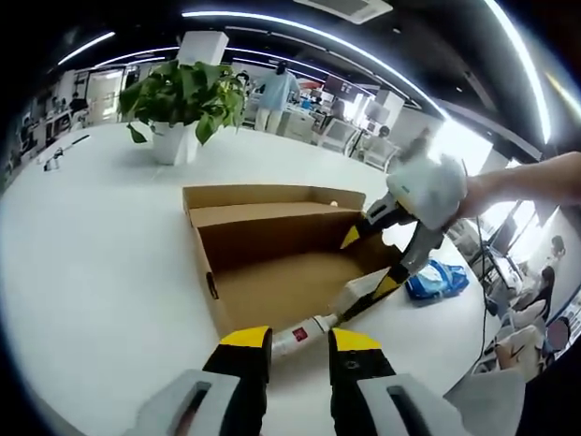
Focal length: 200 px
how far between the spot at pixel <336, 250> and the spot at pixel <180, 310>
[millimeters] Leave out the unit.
298

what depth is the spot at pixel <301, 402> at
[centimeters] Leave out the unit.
14.8

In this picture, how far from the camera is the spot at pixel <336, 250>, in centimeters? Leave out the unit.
38.0

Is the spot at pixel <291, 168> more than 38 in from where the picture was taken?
no

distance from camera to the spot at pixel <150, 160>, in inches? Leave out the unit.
18.0

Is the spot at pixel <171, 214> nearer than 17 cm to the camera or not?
no

